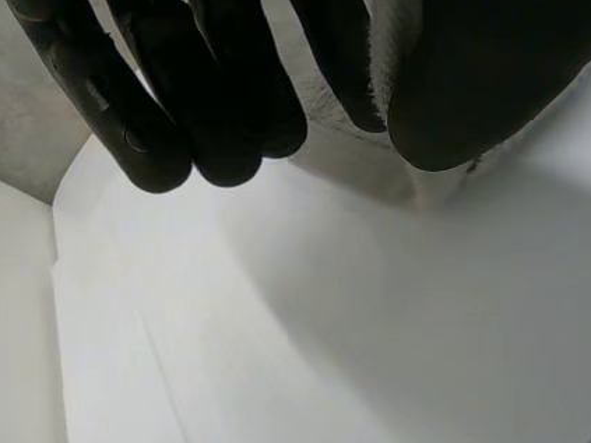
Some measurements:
> Judge whether the spot at column 139, row 250 lies more than 80 cm away from the camera. True or false?
False
> Find the real distance, not the image one, between the spot at column 410, row 281 and the spot at column 330, row 320. Measure in centimetres. Digits only.
3.3
> Give the 3D distance separating the spot at column 390, row 288 and the spot at column 581, row 189. Measure in centimetres. Digits only.
6.4
> which of the spot at column 410, row 281 and the spot at column 66, row 278 does the camera see from farther away
spot at column 66, row 278
> How much distance separates the camera from the spot at column 581, row 189? Measure in centimetres. Digits only.
14.7
> Work out how far the spot at column 390, row 288 is from the camera's viewpoint. Measure in centimetres. Digits only.
17.8
